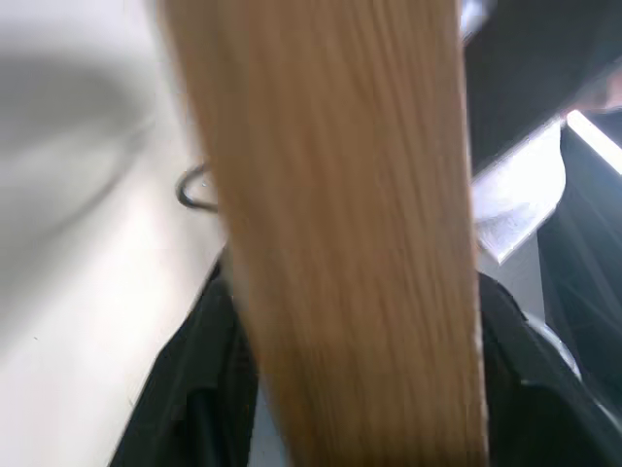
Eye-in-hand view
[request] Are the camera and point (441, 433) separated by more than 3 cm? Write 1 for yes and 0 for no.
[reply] 1
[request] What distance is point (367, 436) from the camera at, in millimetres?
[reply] about 61 mm
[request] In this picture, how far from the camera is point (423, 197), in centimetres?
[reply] about 5.5 cm
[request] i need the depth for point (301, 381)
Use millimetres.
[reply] about 61 mm
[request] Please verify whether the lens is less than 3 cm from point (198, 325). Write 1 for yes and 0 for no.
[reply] 0
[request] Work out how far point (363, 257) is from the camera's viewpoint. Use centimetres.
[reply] about 5.6 cm
